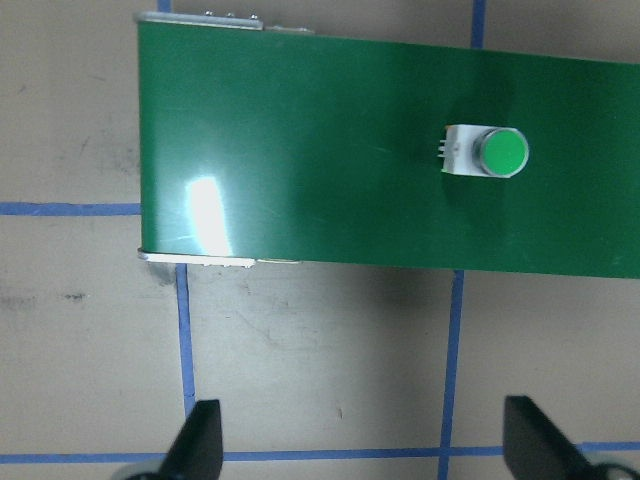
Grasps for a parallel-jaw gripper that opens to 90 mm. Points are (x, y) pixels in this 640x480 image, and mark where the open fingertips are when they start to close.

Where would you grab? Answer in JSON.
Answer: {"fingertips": [[472, 190], [484, 111]]}

